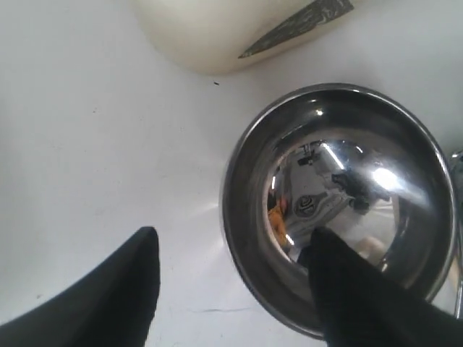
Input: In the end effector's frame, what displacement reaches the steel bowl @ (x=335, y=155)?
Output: right by 2.1 inches; up by 0.2 inches; forward by 3.1 inches
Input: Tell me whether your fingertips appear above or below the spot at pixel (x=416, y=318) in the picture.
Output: above
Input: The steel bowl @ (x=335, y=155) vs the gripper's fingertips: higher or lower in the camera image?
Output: higher
